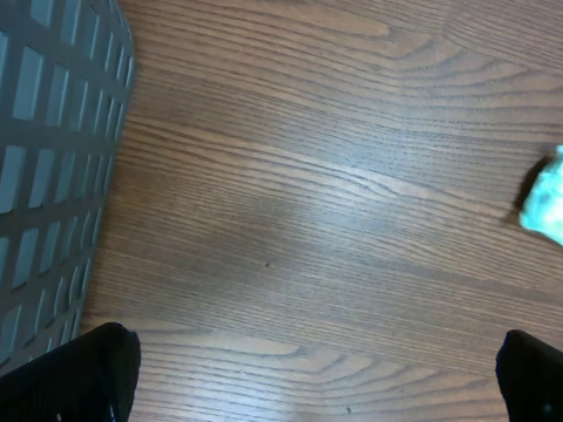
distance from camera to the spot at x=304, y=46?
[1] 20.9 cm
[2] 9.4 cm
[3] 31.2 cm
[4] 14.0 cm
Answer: [3]
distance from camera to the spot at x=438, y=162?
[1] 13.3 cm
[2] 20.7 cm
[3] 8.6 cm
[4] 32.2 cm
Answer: [4]
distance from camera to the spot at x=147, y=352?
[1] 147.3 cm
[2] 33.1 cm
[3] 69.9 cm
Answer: [2]
